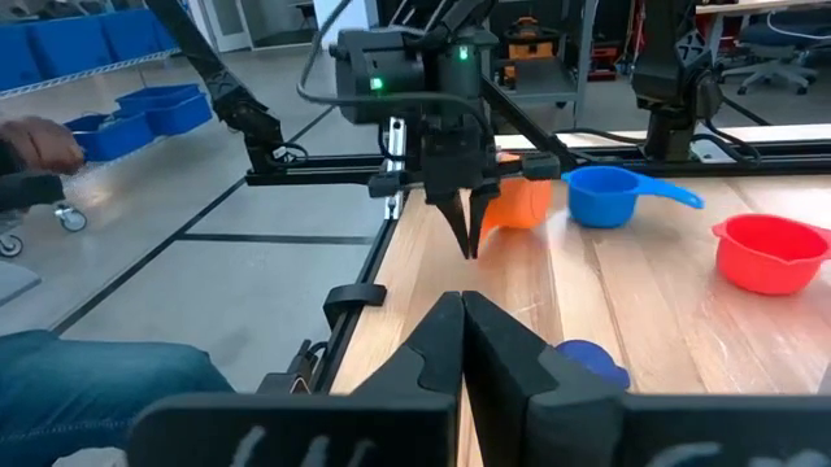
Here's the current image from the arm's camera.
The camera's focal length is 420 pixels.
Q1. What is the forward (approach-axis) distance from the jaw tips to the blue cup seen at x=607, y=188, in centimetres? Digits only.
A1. 38.3

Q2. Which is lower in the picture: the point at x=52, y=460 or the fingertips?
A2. the point at x=52, y=460

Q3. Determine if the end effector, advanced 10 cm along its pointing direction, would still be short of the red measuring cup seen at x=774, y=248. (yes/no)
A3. yes

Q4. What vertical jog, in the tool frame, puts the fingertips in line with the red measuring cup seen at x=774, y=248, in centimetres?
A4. 8.7 down

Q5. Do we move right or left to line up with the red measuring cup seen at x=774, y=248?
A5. right

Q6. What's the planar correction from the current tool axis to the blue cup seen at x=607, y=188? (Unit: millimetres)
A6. 210 right and 65 down

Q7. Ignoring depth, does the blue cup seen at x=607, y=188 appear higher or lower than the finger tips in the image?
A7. higher

